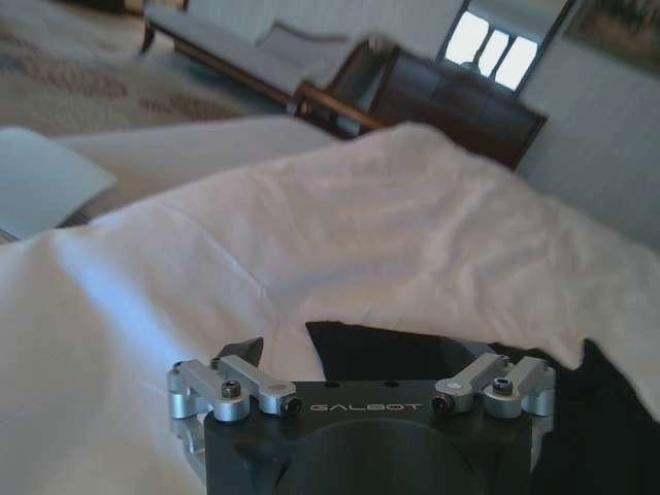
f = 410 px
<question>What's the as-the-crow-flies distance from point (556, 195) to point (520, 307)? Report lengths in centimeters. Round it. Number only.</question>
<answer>312</answer>
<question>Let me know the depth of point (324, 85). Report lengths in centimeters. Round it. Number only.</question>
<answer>282</answer>
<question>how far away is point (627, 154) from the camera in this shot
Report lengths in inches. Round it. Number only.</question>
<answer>116</answer>
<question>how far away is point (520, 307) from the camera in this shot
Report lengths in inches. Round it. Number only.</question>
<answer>20</answer>
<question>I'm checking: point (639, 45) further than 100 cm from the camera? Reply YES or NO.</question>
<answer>YES</answer>
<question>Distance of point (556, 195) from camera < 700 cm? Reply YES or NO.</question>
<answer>YES</answer>
